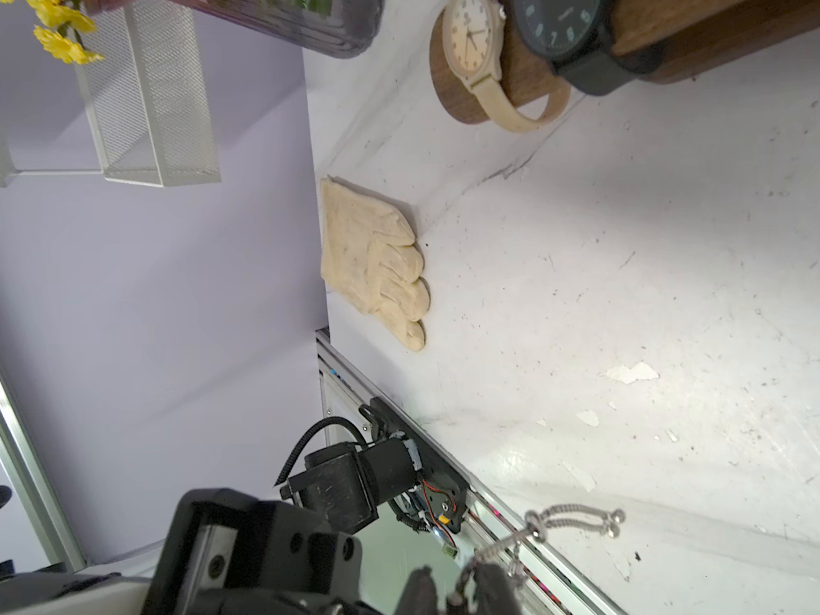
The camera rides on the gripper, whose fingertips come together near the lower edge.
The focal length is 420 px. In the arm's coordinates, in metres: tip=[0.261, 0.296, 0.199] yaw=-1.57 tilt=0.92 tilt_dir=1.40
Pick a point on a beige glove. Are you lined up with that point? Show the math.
Beige glove: at (374, 257)
Spot straight below the gripper: (455, 589)
Offset right in the image ~ -0.374 m
Offset up in the image ~ 0.018 m
Image right, in the arm's axes = (cos(yaw), sin(yaw)) = (cos(-1.57), sin(-1.57)) = (0.001, -1.000)
Image up, in the arm's axes = (-sin(yaw), cos(yaw)) = (1.000, 0.001)
Move = offset right * image right + offset up * image up = -0.374 * (0.001, -1.000) + 0.018 * (1.000, 0.001) = (0.018, 0.374) m
Goal = tip + move = (0.261, 0.296) + (0.018, 0.374) = (0.279, 0.670) m
Distance to move = sqrt(0.018**2 + 0.374**2) = 0.374 m
Lined up (within 0.02 m)? 0.374 >= 0.02, so no
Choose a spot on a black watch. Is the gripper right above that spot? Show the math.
Black watch: at (561, 14)
Spot straight below the gripper: (455, 589)
Offset right in the image ~ -0.060 m, ignoring height (the point only appears right of the landing spot because of the viewpoint)
Offset up in the image ~ 0.136 m
Image right, in the arm's axes = (cos(yaw), sin(yaw)) = (cos(-1.57), sin(-1.57)) = (0.001, -1.000)
Image up, in the arm's axes = (-sin(yaw), cos(yaw)) = (1.000, 0.001)
Move = offset right * image right + offset up * image up = -0.060 * (0.001, -1.000) + 0.136 * (1.000, 0.001) = (0.136, 0.060) m
Goal = tip + move = (0.261, 0.296) + (0.136, 0.060) = (0.397, 0.356) m
Distance to move = sqrt(0.136**2 + 0.060**2) = 0.149 m
Lined up (within 0.02 m)? 0.149 >= 0.02, so no
